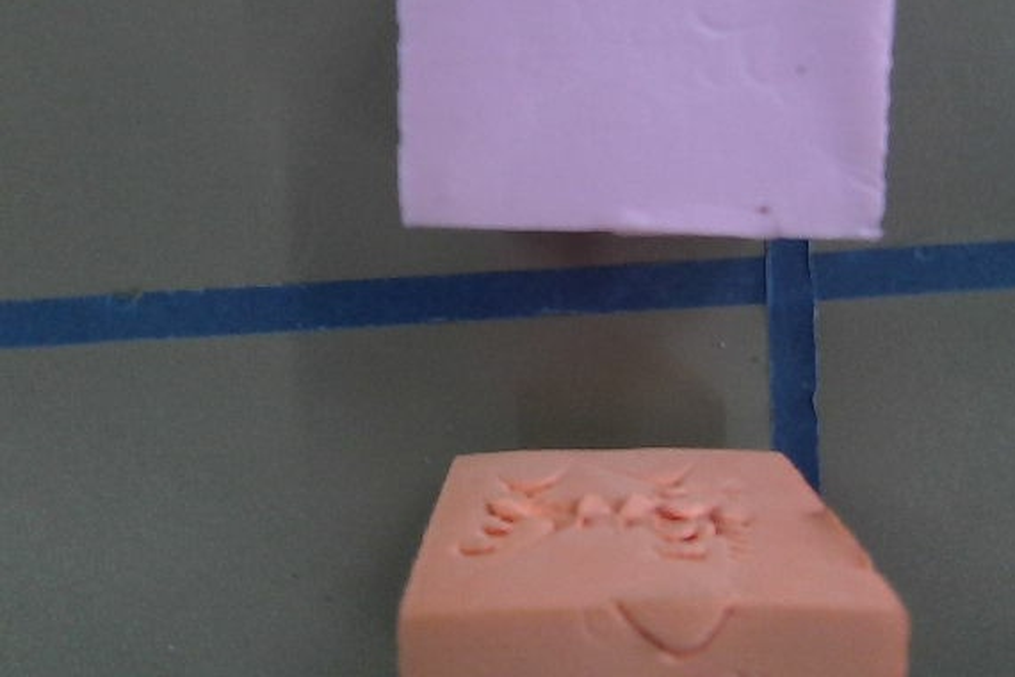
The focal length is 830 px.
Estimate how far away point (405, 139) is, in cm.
10.5
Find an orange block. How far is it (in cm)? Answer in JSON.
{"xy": [650, 572], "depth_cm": 10.9}
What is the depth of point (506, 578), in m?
0.107
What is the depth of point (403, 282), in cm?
16.6
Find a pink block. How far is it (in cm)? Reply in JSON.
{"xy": [641, 20], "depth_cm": 10.3}
